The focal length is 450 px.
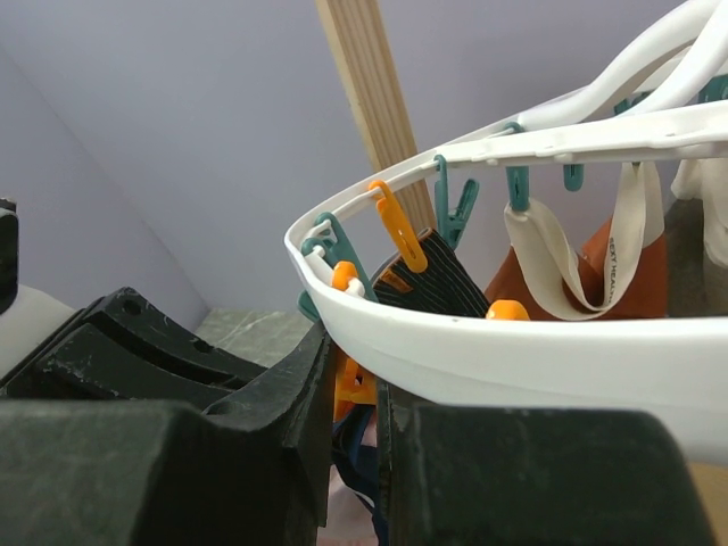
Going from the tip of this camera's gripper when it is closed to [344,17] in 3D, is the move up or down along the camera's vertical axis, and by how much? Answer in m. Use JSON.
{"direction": "up", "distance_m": 0.208}

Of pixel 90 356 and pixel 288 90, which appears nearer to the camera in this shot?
pixel 90 356

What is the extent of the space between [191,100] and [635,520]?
69.3cm

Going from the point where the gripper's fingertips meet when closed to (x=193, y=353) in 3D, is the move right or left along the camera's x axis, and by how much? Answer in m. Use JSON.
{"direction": "left", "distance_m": 0.068}

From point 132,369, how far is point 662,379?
162 millimetres

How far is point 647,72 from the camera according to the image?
0.22 m

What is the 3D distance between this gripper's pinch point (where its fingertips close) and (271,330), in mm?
756

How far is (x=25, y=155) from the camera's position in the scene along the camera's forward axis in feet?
2.27

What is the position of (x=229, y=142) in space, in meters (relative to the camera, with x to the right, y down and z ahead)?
(-0.209, -0.186, 0.647)

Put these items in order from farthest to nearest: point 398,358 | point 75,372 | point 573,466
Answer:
point 75,372 > point 398,358 > point 573,466

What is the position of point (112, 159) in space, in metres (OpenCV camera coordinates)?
(-0.451, -0.192, 0.765)

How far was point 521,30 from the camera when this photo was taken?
407 millimetres

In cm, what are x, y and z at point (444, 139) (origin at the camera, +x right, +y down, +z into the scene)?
(8.1, -14.9, 50.7)

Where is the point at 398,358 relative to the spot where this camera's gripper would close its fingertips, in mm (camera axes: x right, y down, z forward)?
(11, 1, -48)

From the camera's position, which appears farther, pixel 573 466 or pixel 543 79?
pixel 543 79

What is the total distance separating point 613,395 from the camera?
72 mm

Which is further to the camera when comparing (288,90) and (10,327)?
(288,90)

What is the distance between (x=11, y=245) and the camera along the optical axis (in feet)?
0.52

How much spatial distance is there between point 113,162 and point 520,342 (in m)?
0.87

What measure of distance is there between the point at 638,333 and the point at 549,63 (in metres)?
0.43

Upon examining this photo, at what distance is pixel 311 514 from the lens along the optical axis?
0.08 m

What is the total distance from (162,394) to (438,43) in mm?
414

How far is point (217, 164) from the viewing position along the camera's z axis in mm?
685

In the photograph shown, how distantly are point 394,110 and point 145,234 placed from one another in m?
0.68

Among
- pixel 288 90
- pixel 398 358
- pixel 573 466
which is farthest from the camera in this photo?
pixel 288 90

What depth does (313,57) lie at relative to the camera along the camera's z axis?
509mm

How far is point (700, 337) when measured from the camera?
0.205ft
